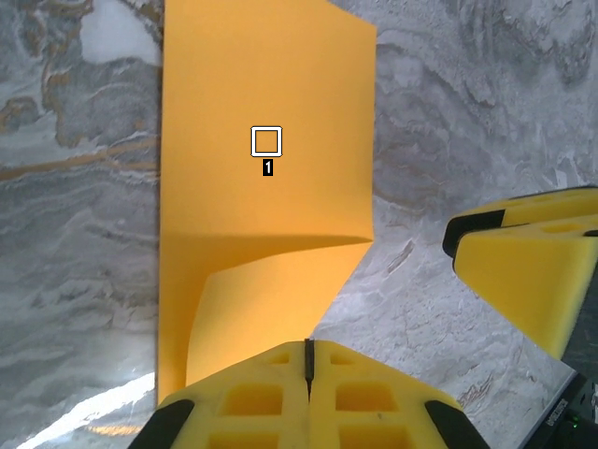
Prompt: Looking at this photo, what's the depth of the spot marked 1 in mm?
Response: 132

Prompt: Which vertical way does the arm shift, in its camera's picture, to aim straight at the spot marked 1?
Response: up

